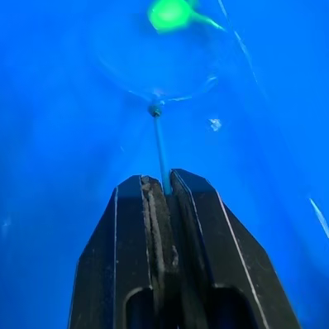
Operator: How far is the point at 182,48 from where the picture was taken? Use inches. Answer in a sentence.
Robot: Its depth is about 6.5 inches.
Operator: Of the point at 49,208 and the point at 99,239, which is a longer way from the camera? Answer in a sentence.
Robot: That would be the point at 49,208.
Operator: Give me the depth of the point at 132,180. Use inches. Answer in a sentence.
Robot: Its depth is about 3.2 inches.
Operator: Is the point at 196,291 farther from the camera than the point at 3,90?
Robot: No.
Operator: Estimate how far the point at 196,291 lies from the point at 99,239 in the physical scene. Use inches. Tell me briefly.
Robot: 0.8 inches
